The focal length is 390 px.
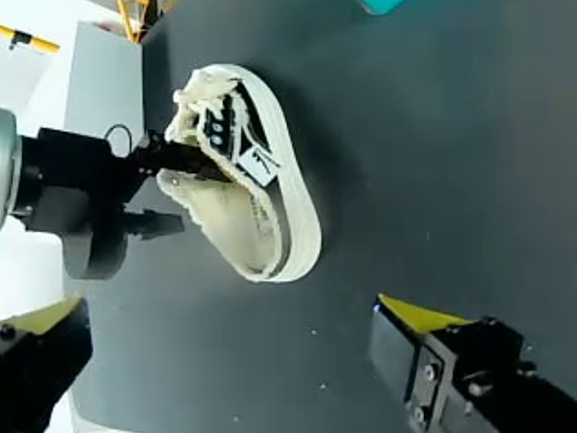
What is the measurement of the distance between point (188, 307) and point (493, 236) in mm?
346

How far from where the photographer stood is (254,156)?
1.107 ft

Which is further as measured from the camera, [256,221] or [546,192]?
[256,221]

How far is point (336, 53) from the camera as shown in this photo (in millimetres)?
355

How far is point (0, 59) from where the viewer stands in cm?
150.1

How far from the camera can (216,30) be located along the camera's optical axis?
0.490 metres

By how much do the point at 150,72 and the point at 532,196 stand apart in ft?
1.965

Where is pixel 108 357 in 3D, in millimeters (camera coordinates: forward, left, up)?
(568, 292, -246)

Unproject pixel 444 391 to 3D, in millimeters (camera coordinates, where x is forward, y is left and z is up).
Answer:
(71, -34, -37)

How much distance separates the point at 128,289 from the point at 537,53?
1.919 ft

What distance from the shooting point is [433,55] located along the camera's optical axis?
0.288 m

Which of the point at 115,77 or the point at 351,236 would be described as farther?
the point at 115,77

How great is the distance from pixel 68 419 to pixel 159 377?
0.919 m

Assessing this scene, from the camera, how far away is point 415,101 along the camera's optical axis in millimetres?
299

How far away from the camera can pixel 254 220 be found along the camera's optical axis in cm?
36.1

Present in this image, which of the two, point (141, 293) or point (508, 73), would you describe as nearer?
point (508, 73)

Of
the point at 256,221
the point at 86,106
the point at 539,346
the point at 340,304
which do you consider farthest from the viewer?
the point at 86,106

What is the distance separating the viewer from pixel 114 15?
1.962 meters

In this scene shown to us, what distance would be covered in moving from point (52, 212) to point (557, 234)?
36.4cm

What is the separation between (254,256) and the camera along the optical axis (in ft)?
1.134

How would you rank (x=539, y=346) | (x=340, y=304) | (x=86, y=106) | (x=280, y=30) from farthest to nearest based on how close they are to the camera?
(x=86, y=106)
(x=280, y=30)
(x=340, y=304)
(x=539, y=346)

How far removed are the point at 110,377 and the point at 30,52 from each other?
1.988 m

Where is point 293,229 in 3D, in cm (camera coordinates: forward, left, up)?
(32.4, -0.4, -1.1)
